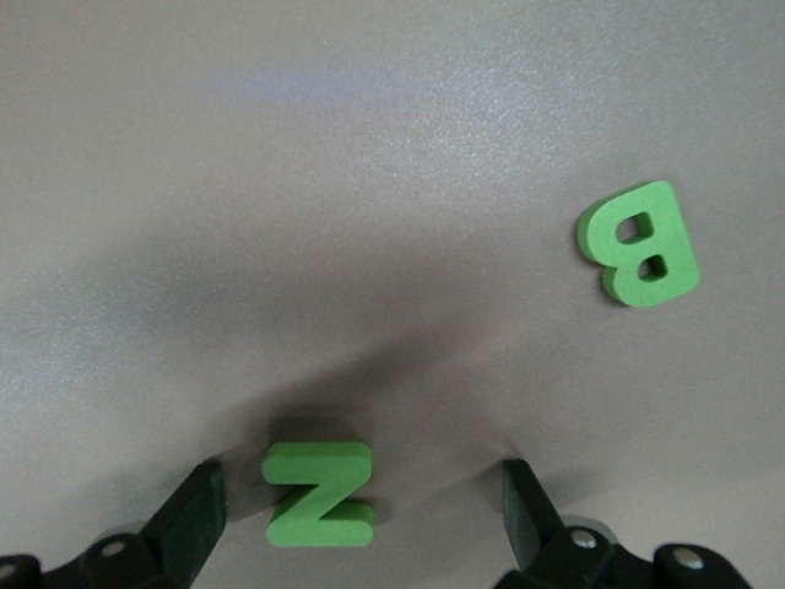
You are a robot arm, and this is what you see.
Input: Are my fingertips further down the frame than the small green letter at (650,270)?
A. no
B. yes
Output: B
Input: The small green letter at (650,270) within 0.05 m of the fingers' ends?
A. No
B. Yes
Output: A
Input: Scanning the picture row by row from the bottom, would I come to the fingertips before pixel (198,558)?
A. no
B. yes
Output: A
